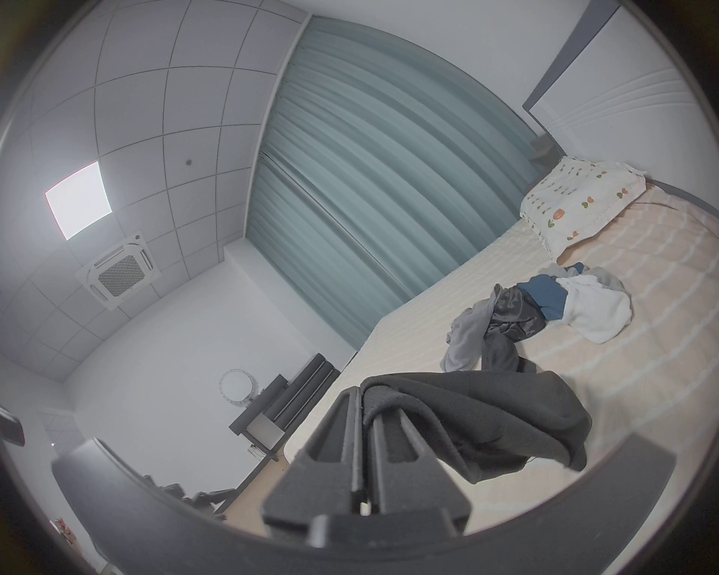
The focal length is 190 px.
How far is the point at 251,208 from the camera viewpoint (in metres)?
2.616

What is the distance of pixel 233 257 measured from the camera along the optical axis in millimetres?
2846

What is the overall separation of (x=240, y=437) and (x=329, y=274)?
259.9 cm

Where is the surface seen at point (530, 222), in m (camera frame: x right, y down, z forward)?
(0.827, -0.313, 0.713)

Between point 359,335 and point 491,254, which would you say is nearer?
point 491,254

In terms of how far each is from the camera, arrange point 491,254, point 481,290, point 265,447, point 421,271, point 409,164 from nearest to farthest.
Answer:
1. point 481,290
2. point 491,254
3. point 409,164
4. point 421,271
5. point 265,447

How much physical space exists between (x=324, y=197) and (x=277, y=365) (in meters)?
2.439

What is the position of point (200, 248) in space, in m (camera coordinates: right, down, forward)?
(-2.371, -0.595, 2.362)

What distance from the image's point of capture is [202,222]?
2.085m

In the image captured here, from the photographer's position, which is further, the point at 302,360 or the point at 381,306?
the point at 302,360

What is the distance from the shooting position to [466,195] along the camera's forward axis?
1223mm

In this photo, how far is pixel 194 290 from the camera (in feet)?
8.477

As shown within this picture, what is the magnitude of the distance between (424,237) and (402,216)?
0.257 m

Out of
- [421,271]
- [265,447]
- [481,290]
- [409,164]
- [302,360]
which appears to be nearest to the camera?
[481,290]

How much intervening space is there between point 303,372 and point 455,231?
2572 mm

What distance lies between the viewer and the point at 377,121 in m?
1.225

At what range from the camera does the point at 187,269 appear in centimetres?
239.8

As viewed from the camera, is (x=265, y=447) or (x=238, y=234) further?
(x=238, y=234)

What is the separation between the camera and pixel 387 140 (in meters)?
1.281

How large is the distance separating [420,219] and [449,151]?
0.575 m

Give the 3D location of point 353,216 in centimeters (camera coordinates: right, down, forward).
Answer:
(-5.5, -69.5, 181.3)

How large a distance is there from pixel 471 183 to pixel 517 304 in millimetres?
1168

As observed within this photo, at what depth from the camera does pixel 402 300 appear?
6.669 ft
